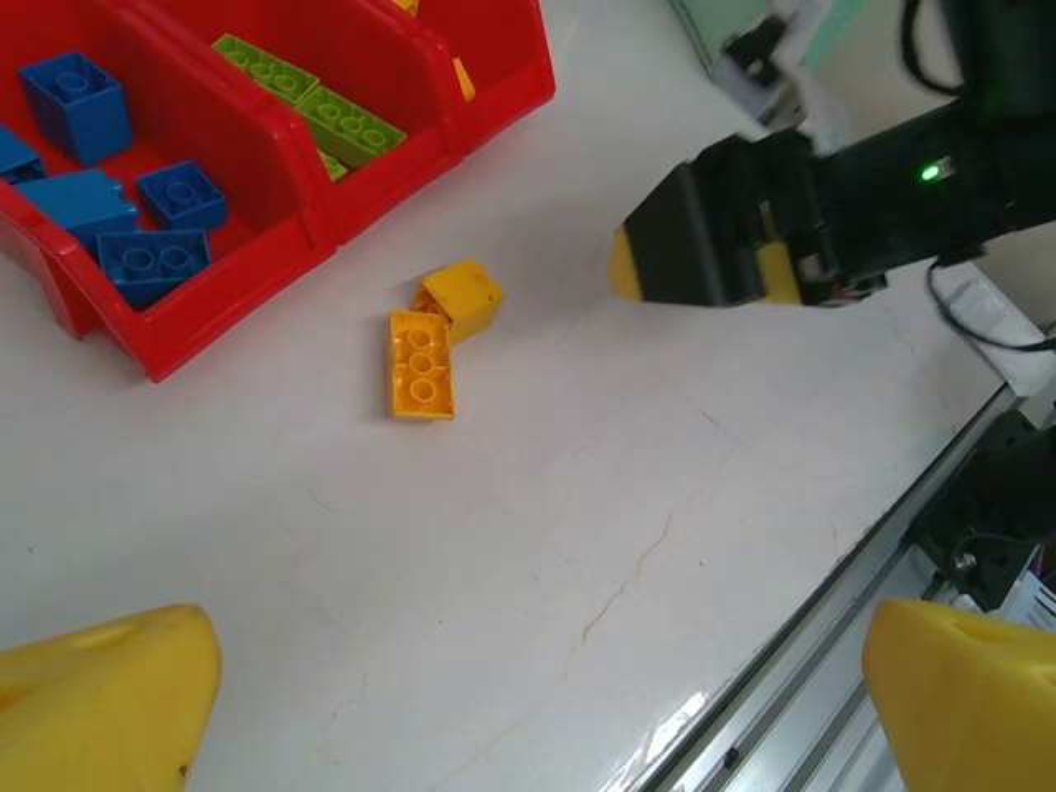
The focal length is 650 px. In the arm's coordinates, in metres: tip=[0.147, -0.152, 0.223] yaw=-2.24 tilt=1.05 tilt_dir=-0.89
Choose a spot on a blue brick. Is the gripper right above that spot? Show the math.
Blue brick: at (75, 99)
Spot straight below the gripper: (357, 745)
Offset right in the image: about -0.184 m
Offset up in the image: about 0.284 m
Image right, in the arm's axes = (cos(yaw), sin(yaw)) = (cos(-2.24), sin(-2.24)) = (-0.620, -0.784)
Image up, in the arm's axes = (-sin(yaw), cos(yaw)) = (0.784, -0.620)
Move = offset right * image right + offset up * image up = -0.184 * (-0.620, -0.784) + 0.284 * (0.784, -0.620) = (0.337, -0.032) m
Goal = tip + move = (0.147, -0.152) + (0.337, -0.032) = (0.484, -0.184) m
Length of the move = sqrt(0.337^2 + (-0.032)^2) = 0.339 m
Lined up (within 0.02 m)? 0.339 >= 0.02, so no
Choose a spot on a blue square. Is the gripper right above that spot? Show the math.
Blue square: at (149, 264)
Spot straight below the gripper: (357, 745)
Offset right in the image: about -0.128 m
Offset up in the image: about 0.199 m
Image right, in the arm's axes = (cos(yaw), sin(yaw)) = (cos(-2.24), sin(-2.24)) = (-0.620, -0.784)
Image up, in the arm's axes = (-sin(yaw), cos(yaw)) = (0.784, -0.620)
Move = offset right * image right + offset up * image up = -0.128 * (-0.620, -0.784) + 0.199 * (0.784, -0.620) = (0.235, -0.023) m
Goal = tip + move = (0.147, -0.152) + (0.235, -0.023) = (0.382, -0.175) m
Length of the move = sqrt(0.235^2 + (-0.023)^2) = 0.236 m
Lined up (within 0.02 m)? 0.236 >= 0.02, so no
